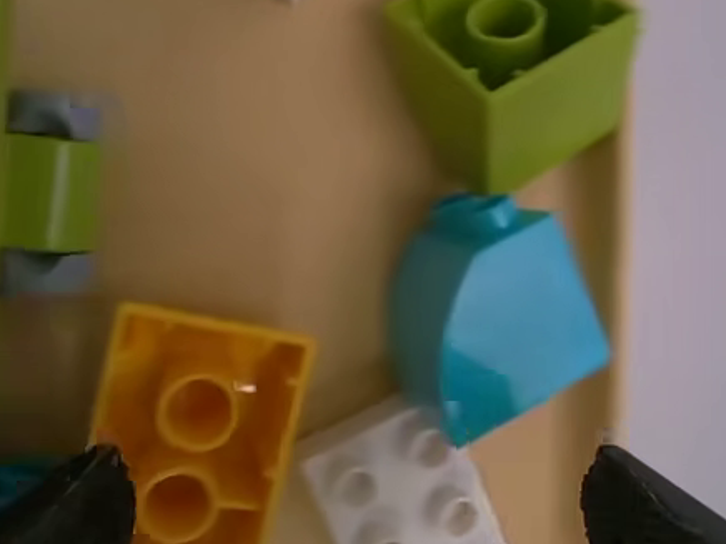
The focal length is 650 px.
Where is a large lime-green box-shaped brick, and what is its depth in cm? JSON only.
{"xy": [512, 50], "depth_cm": 11.2}
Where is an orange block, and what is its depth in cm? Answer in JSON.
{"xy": [200, 395], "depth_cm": 10.9}
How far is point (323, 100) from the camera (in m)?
0.13
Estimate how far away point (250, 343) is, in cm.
11.2
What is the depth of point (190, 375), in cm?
10.4
